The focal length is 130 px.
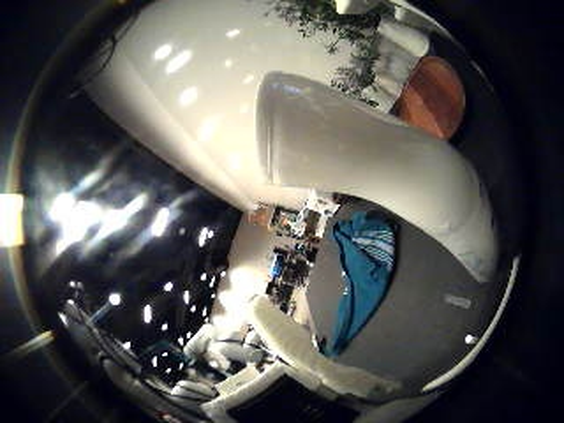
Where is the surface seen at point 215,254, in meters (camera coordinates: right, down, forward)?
(-2.590, 1.825, 4.866)

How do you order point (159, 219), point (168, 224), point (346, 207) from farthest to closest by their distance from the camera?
point (168, 224), point (159, 219), point (346, 207)

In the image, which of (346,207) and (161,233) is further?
(161,233)

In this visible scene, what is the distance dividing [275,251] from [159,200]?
4.401 metres

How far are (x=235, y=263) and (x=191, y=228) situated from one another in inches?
112.19

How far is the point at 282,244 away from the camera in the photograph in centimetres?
555.1

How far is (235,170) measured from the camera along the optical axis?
1.761 m

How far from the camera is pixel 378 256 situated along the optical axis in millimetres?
258

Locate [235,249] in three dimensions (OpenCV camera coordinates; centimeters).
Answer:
(-207.7, 184.5, 579.2)

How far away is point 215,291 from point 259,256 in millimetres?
2747

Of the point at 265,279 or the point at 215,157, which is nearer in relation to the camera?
the point at 215,157

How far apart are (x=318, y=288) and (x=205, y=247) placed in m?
4.704

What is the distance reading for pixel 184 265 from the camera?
11.031 feet

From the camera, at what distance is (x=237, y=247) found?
580.1 cm

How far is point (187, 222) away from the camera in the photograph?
3355 mm

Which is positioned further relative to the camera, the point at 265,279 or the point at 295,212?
the point at 265,279

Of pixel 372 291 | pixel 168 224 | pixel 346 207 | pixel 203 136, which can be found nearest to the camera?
pixel 372 291

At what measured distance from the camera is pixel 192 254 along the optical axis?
12.148ft

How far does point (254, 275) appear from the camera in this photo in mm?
5293

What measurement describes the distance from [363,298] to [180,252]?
443.0 cm

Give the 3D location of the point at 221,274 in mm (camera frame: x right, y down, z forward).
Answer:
(-2691, 2940, 5370)

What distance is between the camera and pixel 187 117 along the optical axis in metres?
0.906

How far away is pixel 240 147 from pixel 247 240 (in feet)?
16.906
